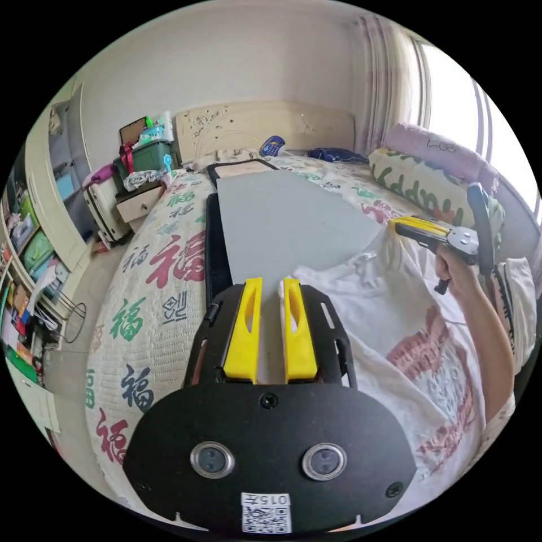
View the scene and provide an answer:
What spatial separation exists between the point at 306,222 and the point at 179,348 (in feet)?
1.422

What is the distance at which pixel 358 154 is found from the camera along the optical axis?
4.508 feet

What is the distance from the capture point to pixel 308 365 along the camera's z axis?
0.207ft

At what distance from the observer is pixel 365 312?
24.7cm

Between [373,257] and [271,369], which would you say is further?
[373,257]

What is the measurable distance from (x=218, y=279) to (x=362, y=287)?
283 millimetres

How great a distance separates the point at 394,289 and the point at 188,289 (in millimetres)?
422

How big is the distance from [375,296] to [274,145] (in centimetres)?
174.7

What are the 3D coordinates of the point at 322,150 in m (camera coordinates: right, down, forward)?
(0.489, -1.268, 1.254)

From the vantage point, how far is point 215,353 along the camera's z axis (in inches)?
2.64

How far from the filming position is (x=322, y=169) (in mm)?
960

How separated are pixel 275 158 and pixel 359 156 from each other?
1.050 metres

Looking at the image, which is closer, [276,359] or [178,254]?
[276,359]

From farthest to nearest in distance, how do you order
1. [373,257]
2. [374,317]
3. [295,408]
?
[373,257] > [374,317] > [295,408]

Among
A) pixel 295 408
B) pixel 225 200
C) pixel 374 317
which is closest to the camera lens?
pixel 295 408

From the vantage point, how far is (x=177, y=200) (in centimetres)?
67.9

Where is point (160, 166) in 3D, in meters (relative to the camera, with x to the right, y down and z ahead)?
(-0.989, -0.964, 0.967)

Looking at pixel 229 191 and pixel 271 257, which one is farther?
pixel 229 191

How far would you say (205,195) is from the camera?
26.75 inches

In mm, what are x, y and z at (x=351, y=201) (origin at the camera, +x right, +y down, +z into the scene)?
(329, -318, 579)

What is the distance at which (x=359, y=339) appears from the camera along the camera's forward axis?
0.709ft

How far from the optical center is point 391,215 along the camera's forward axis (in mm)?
497

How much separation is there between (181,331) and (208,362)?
0.742ft
